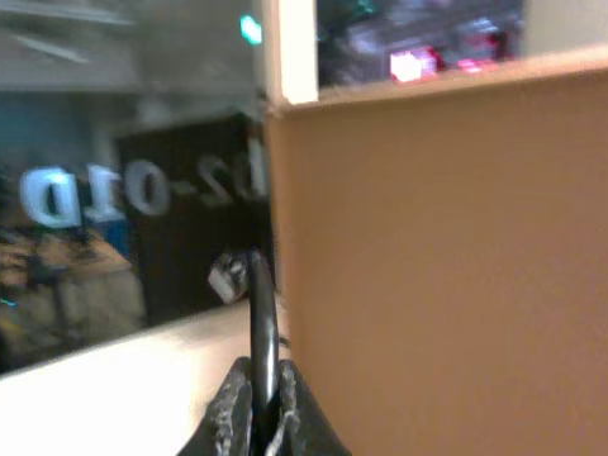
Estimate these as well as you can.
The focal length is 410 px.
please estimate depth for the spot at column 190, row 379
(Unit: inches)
29.3
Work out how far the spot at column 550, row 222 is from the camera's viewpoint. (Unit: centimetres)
42.6
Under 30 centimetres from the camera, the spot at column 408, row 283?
no
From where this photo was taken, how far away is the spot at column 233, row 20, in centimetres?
74.3
